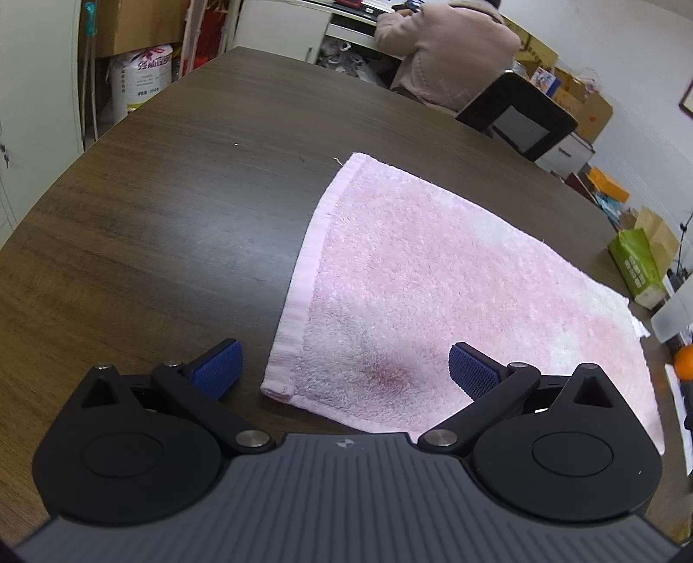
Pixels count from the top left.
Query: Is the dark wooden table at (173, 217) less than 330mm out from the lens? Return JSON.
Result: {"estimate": true}
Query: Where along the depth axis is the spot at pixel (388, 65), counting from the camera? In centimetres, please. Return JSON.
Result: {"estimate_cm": 152.0}
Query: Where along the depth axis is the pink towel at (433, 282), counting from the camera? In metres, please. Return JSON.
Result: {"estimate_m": 0.232}
